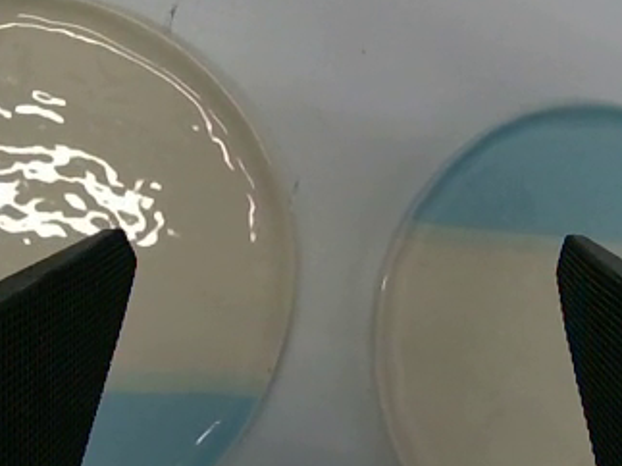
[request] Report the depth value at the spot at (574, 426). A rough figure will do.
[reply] Roughly 33 cm from the viewpoint.
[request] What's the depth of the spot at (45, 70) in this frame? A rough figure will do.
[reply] Depth: 29 cm.
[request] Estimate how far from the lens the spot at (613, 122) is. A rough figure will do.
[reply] The depth is 33 cm.
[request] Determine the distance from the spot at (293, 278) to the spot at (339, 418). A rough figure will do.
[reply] Looks like 6 cm.
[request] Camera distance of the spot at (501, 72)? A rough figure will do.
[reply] Its depth is about 33 cm.
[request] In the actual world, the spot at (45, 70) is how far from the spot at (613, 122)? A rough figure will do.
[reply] Best guess: 24 cm.
